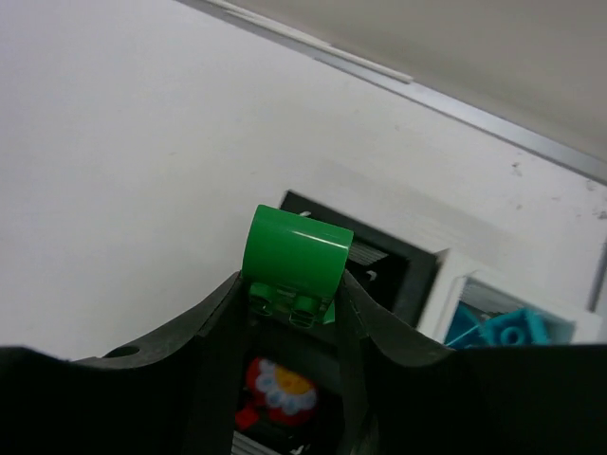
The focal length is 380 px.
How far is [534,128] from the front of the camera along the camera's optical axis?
41.1 cm

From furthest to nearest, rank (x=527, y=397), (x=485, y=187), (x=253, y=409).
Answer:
(x=485, y=187) > (x=253, y=409) > (x=527, y=397)

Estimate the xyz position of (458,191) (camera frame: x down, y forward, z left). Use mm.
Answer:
(-39, 384, -157)

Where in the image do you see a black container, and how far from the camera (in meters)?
(374, 237), 0.240 meters

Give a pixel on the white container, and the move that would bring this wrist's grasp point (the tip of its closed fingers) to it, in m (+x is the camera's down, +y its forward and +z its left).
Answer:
(453, 285), offset (0.016, 0.085, -0.098)

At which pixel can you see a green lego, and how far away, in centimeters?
(296,248), 12.0 centimeters

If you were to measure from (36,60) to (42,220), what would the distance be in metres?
0.180

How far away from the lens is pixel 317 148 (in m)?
0.389

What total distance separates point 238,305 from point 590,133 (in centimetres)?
43.6

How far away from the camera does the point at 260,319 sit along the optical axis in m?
0.231

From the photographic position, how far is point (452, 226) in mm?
376

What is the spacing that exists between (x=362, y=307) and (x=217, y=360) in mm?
40

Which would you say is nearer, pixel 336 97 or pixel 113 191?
pixel 113 191

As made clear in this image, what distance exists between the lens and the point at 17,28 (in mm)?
407

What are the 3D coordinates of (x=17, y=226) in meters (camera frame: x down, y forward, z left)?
(-0.004, 0.365, 0.284)

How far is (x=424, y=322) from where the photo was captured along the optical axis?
22.9 centimetres

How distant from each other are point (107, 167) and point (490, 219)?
39.4cm

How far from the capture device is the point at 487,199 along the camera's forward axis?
0.383 m

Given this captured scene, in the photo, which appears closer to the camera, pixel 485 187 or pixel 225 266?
pixel 225 266

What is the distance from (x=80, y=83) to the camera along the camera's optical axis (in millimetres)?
396
